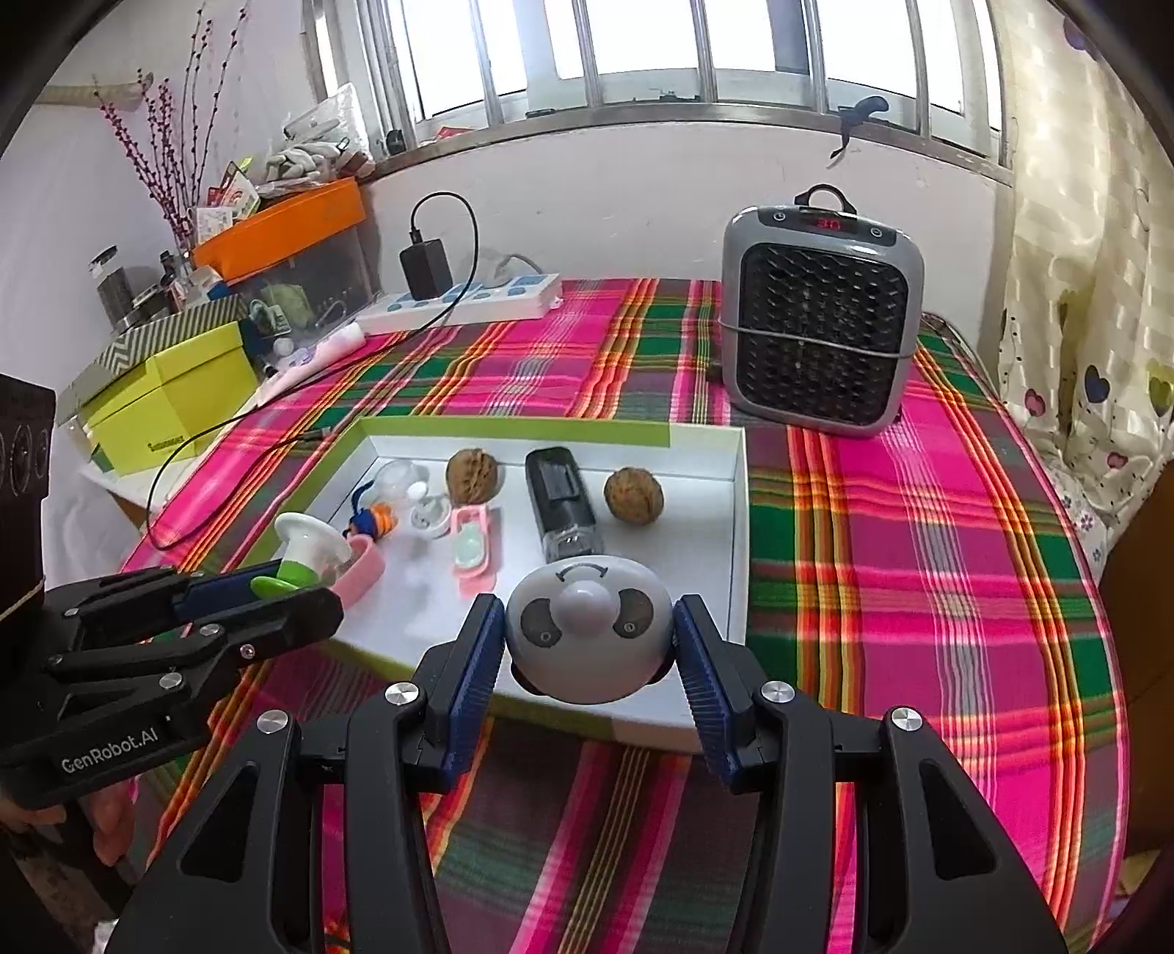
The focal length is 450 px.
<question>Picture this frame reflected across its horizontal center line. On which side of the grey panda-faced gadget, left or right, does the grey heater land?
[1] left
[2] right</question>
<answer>[2] right</answer>
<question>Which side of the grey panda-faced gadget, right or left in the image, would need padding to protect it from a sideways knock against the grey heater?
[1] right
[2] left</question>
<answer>[1] right</answer>
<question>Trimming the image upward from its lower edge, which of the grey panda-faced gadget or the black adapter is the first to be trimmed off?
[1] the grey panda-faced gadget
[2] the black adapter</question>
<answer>[1] the grey panda-faced gadget</answer>
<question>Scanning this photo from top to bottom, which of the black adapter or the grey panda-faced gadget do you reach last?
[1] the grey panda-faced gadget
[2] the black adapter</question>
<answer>[1] the grey panda-faced gadget</answer>
